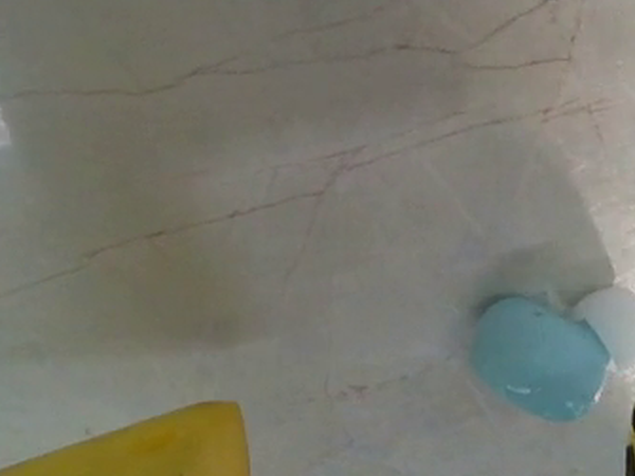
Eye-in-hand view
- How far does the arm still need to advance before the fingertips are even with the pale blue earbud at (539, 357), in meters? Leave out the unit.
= 0.011
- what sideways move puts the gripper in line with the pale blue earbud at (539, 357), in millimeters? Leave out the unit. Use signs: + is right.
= 14
